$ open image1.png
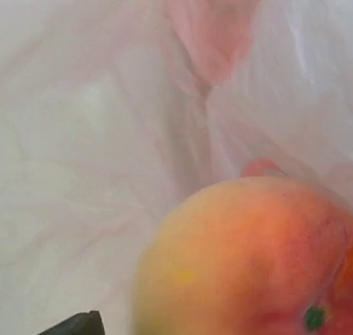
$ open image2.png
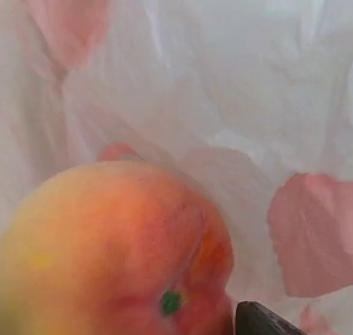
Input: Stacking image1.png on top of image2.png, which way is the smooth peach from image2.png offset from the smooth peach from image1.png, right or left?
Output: left
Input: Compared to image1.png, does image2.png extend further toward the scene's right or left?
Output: right
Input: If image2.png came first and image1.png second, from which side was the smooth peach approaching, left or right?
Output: left
